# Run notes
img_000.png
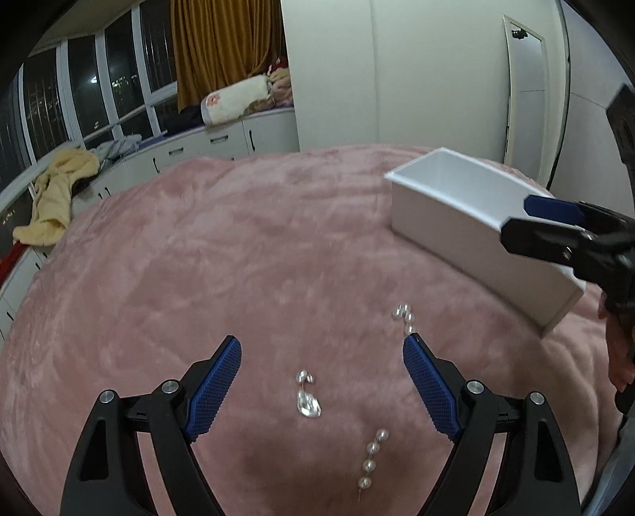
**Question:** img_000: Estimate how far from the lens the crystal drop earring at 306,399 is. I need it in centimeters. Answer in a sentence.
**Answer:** The camera is 20.0 cm from the crystal drop earring at 306,399.

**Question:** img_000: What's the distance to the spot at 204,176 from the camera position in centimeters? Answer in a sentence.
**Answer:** That's 54.5 cm.

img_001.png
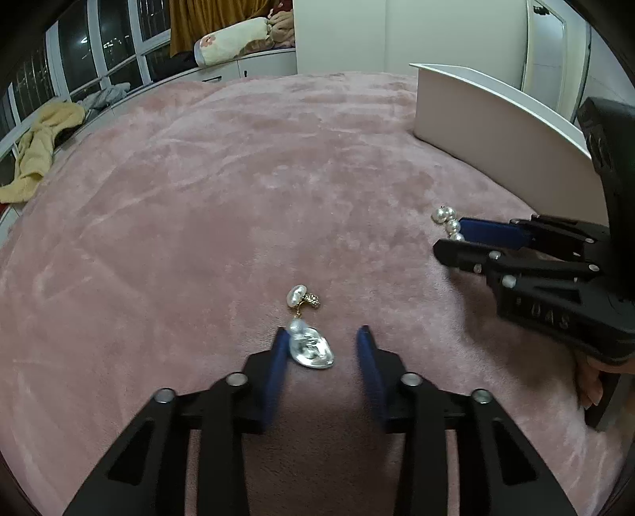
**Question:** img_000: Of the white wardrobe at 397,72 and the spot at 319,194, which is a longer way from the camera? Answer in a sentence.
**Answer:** The more distant is the white wardrobe at 397,72.

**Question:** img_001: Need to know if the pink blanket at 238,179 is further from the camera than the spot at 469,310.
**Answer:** Yes

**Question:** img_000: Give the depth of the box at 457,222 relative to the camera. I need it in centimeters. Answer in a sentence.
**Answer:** It's roughly 25.4 cm from the lens.

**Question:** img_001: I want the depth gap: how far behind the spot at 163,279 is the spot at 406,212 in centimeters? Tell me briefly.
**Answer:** By about 3.4 cm.

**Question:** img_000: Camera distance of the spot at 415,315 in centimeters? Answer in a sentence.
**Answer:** The spot at 415,315 sits about 25.3 cm away.

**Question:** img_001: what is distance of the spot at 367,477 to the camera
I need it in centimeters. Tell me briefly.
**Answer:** Roughly 7.9 cm.

